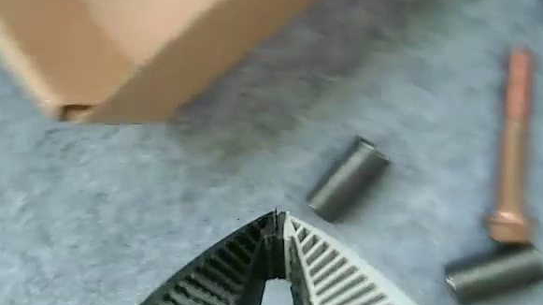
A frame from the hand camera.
How much length does the dark sleeve have in millimeters? 34 mm
The dark sleeve less wide than 30 mm? Yes
